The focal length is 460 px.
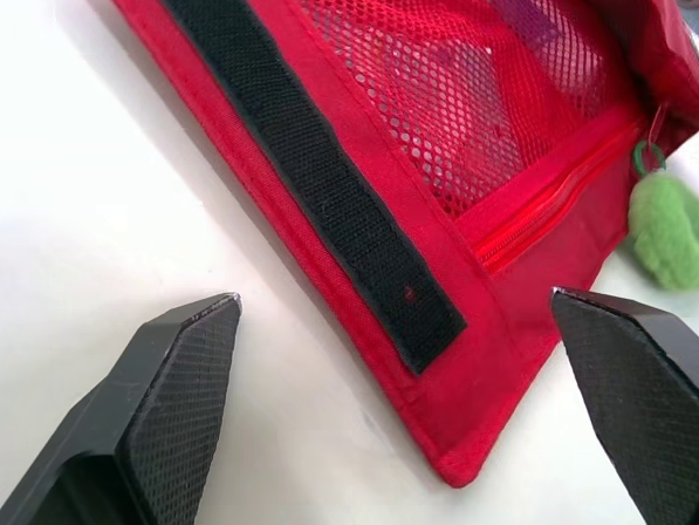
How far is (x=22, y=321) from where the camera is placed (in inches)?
3.43

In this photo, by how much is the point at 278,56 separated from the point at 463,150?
0.070 meters

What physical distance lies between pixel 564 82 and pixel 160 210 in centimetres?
20.0

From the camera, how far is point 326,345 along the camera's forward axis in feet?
0.376

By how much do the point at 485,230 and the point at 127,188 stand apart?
99 millimetres

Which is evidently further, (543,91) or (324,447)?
(543,91)

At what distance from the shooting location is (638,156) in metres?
0.217

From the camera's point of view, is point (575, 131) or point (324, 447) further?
point (575, 131)

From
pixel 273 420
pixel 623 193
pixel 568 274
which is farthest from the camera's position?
pixel 623 193

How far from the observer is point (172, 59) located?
0.112 metres

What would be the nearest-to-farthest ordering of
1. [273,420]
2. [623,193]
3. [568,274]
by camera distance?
[273,420]
[568,274]
[623,193]

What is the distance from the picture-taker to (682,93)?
229 mm

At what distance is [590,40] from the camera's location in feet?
0.754

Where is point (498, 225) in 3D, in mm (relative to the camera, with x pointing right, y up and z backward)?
(47, 12, -145)

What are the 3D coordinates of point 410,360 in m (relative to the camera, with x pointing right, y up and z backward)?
(0.015, -0.024, -0.112)

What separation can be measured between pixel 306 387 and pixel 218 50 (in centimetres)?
8.5

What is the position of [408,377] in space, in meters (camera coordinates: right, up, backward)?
(0.014, -0.028, -0.111)

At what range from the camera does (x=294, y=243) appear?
0.362ft

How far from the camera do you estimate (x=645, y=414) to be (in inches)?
2.73

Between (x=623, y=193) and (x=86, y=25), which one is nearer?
(x=86, y=25)

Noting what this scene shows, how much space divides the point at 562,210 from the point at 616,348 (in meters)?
0.106

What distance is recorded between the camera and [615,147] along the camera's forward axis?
0.215 meters

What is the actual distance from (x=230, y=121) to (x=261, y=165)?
0.046 ft
